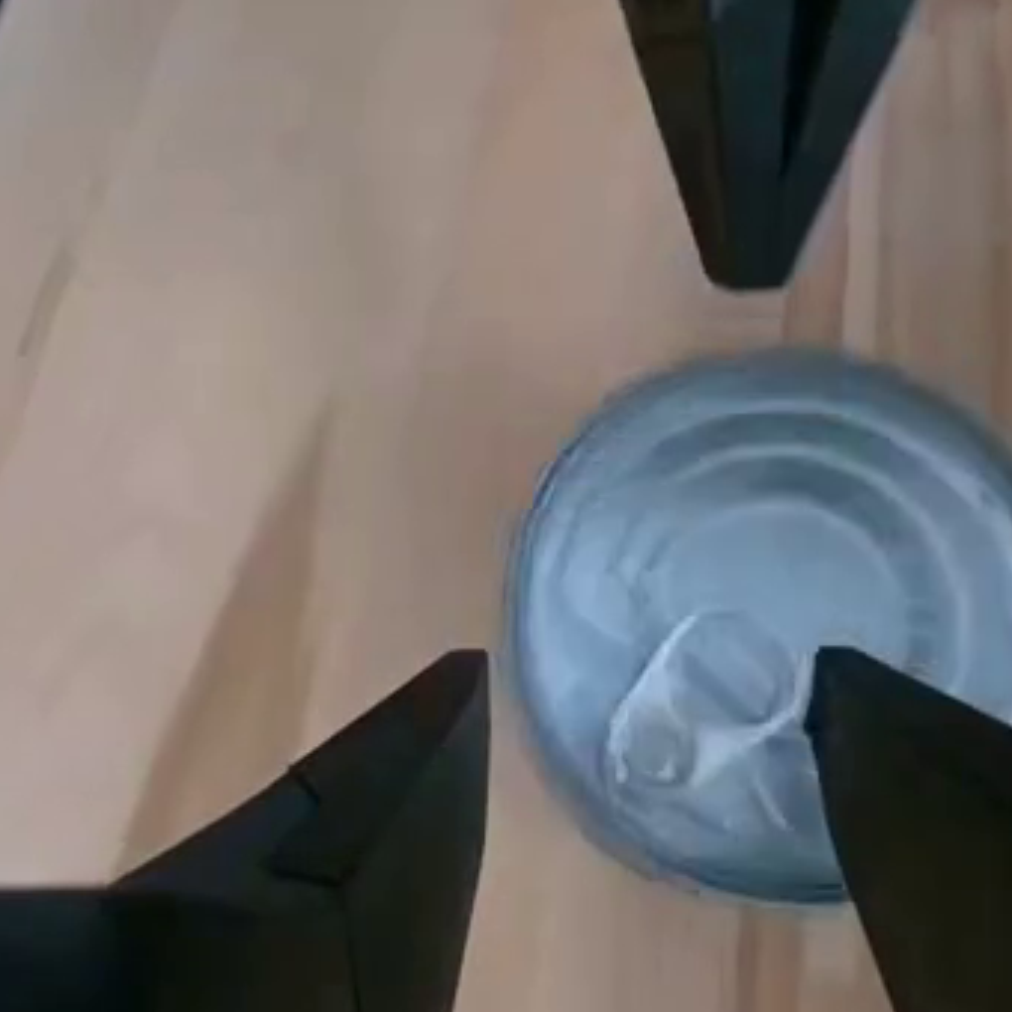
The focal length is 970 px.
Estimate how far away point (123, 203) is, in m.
0.233
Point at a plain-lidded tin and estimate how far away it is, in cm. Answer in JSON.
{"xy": [784, 510], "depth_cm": 14.7}
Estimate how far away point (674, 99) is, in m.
0.130
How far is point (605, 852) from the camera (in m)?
0.168
